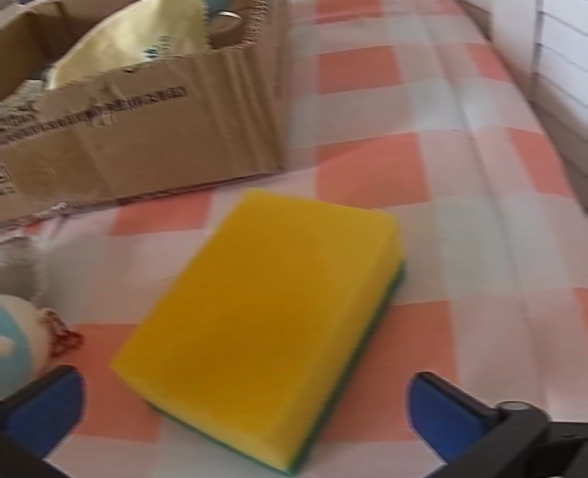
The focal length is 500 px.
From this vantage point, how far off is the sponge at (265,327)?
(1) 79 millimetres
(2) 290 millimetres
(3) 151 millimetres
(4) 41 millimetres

(3)

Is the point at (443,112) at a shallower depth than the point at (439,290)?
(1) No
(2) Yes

(1)

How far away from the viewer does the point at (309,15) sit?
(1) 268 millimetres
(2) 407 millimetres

(2)

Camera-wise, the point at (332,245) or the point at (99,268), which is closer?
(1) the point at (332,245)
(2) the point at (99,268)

(1)

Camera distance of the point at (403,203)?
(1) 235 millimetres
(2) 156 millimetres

(1)

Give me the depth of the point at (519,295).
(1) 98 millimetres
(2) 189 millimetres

(2)

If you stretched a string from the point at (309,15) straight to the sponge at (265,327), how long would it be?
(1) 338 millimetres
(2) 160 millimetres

(1)

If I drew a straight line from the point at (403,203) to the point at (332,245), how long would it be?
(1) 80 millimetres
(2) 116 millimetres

(1)

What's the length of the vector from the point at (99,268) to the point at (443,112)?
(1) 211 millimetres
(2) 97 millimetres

(1)

